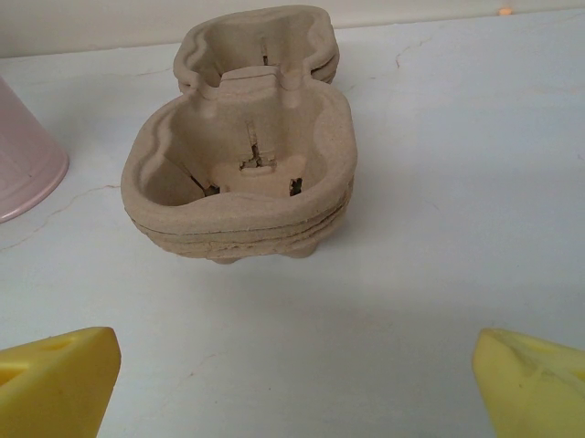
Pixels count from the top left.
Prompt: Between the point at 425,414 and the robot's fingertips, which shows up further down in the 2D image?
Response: the point at 425,414

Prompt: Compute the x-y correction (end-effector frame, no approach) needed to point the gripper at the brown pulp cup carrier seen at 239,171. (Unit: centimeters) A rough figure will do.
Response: 3 centimeters left; 0 centimeters up

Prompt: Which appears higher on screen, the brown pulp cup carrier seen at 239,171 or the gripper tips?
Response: the brown pulp cup carrier seen at 239,171

